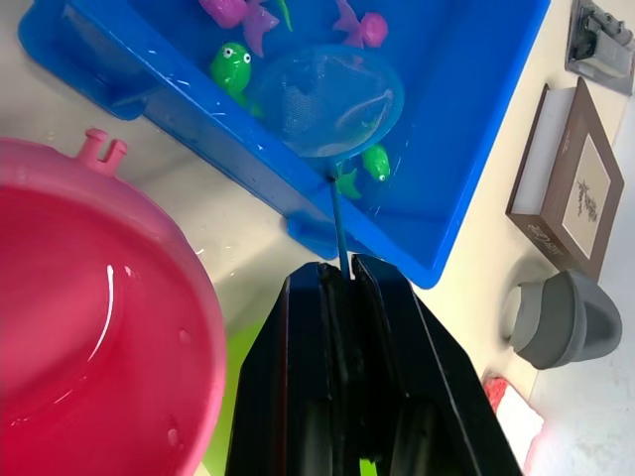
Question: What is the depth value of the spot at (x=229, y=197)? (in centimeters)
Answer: Approximately 20.7 centimeters

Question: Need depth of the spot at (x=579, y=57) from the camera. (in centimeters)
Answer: Approximately 48.6 centimeters

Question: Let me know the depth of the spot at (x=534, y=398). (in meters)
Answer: Approximately 0.504 meters

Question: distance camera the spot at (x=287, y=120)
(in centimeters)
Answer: Approximately 17.2 centimeters

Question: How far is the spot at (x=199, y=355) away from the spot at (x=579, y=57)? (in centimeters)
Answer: Approximately 58.3 centimeters

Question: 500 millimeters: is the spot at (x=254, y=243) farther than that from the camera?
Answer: No

